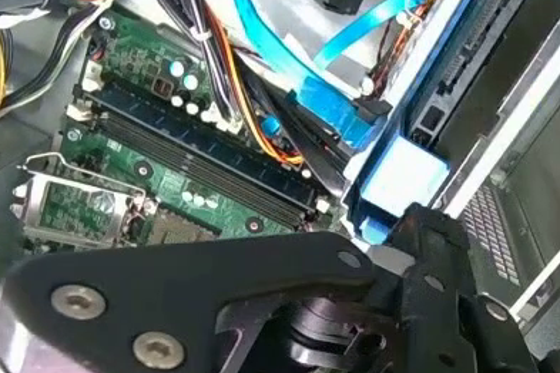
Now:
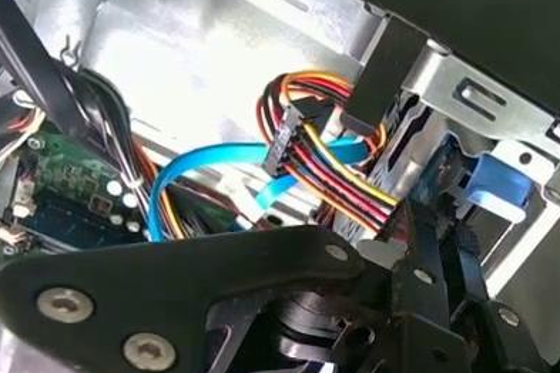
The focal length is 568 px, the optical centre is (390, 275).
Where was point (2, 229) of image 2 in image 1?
[70, 108]
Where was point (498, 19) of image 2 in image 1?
out of view
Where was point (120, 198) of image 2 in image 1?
[181, 80]
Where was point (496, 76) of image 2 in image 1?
out of view
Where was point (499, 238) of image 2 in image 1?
[555, 24]
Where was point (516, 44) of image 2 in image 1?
out of view
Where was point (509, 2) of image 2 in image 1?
out of view
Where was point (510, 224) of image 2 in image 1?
out of view
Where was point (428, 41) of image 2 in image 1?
out of view
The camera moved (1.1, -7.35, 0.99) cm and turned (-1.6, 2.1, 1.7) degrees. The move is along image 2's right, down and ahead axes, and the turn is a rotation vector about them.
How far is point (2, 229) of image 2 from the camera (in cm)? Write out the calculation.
Same point in image 1: (70, 108)
Lens distortion: too large to triangulate
Depth by eye: about 29.2 cm
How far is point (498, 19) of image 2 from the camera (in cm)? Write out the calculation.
Same point in image 1: out of view, so can't triangulate
Depth by eye: about 11.2 cm
